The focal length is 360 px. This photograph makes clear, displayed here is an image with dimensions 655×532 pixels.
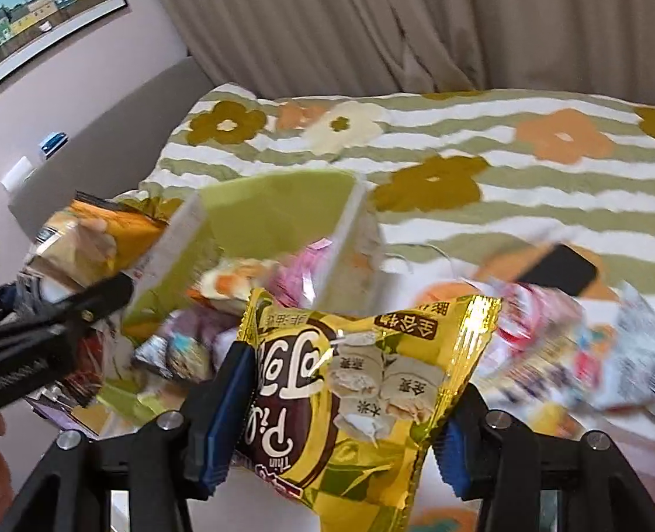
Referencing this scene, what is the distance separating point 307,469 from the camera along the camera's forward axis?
82 mm

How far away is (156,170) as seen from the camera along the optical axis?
1.205m

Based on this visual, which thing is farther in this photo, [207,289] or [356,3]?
[356,3]

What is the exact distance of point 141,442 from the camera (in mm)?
66

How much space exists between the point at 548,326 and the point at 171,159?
1.286m

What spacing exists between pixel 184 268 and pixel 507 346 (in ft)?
1.328

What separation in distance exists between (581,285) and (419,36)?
3.348 feet

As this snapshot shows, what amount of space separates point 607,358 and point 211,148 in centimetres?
126.4

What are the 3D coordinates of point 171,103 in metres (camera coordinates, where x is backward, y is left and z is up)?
(-1.368, 0.697, 0.723)

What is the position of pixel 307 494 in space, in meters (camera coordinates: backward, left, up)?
(-0.080, 0.005, -0.060)

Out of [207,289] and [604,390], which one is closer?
[604,390]

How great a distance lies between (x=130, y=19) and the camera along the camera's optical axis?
116.9 cm

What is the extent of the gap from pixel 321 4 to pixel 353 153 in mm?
722

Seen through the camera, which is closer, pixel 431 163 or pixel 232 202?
pixel 232 202

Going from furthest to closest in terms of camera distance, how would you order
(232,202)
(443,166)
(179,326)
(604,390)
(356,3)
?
(356,3)
(443,166)
(232,202)
(179,326)
(604,390)

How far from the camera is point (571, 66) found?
91.5cm

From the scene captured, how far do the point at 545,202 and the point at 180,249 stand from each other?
0.716 metres

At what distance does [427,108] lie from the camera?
1.069 m

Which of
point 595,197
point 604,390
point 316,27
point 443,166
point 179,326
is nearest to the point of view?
point 604,390

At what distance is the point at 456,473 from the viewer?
0.070 m

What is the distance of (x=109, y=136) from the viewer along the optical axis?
116.9 centimetres

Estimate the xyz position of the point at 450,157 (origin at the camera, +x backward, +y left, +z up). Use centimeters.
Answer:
(-86.5, -32.2, 28.1)

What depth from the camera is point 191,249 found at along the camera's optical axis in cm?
47.6
